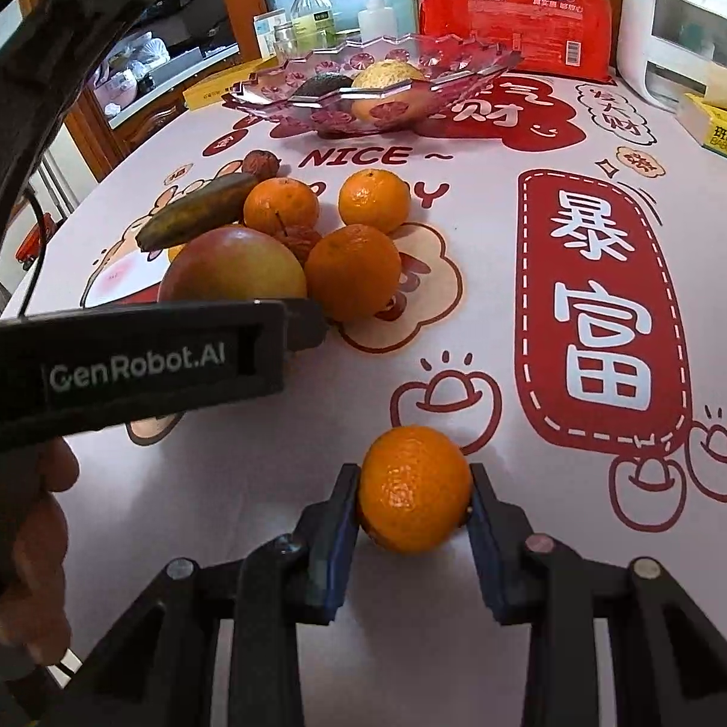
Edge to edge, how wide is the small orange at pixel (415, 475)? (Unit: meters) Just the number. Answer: 0.031
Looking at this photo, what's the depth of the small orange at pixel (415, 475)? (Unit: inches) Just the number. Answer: 3.8
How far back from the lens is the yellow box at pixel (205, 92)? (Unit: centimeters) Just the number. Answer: 44.4
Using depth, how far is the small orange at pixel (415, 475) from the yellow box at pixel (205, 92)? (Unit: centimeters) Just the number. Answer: 75.9
